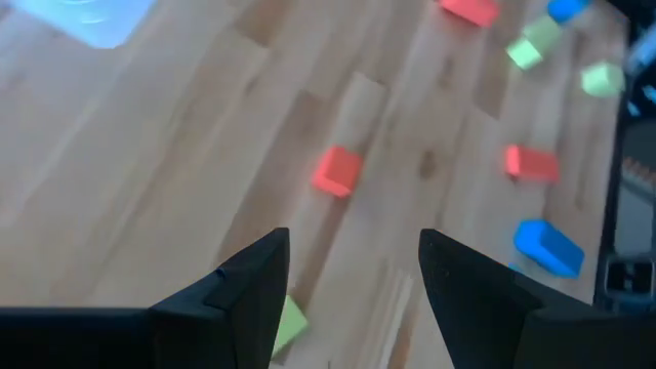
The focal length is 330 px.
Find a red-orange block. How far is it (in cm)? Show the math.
Position in the image: (340, 165)
Edge pixels: (329, 191), (348, 150)
Apparent span = sqrt((348 - 329)**2 + (191 - 150)**2) = 45 px
Physical span ~ 4.0 cm
Depth = focal length * physical span / apparent span = 330 * 4.0 / 45 = 29.3 cm
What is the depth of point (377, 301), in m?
0.301
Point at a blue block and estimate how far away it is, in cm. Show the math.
Position in the image: (543, 244)
Edge pixels: (540, 263), (560, 233)
Apparent span = sqrt((560 - 540)**2 + (263 - 233)**2) = 36 px
Physical span ~ 3.8 cm
Depth = focal length * physical span / apparent span = 330 * 3.8 / 36 = 34.8 cm
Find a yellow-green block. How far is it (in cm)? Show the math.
Position in the image: (602, 76)
Edge pixels: (603, 62), (603, 96)
Apparent span = 96 - 62 = 34 px
Physical span ~ 4.5 cm
Depth = focal length * physical span / apparent span = 330 * 4.5 / 34 = 43.7 cm
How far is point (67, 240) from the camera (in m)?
0.237
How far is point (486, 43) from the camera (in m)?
0.413
